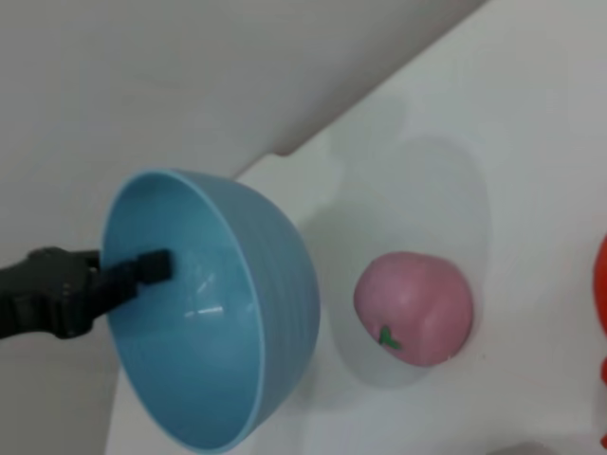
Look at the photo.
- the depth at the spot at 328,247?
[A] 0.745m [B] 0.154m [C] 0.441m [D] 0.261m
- C
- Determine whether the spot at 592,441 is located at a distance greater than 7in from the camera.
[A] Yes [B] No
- A
